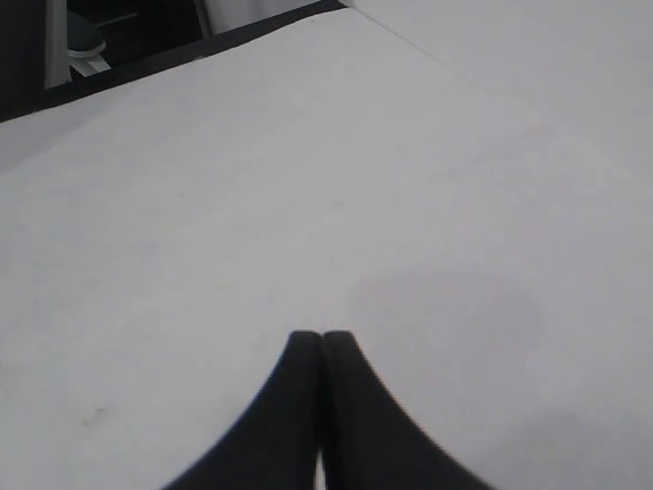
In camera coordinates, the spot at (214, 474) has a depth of 6.8 cm.
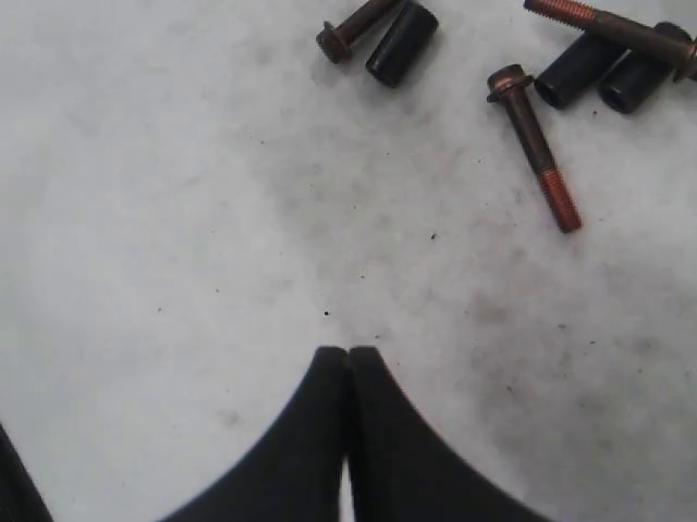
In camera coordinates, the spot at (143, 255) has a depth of 28.3 cm.
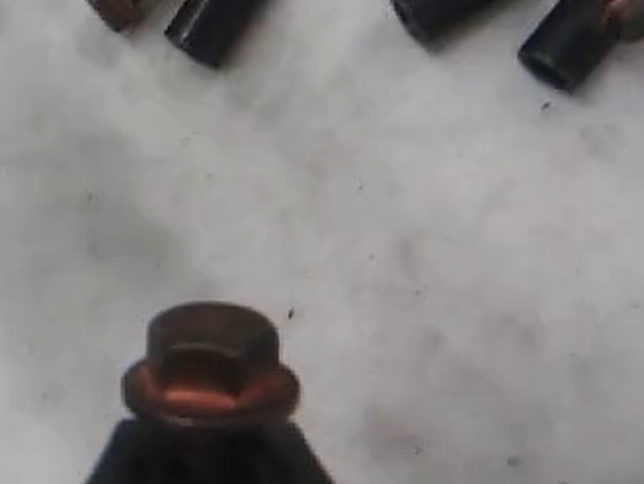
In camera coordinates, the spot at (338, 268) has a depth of 26.0 cm.
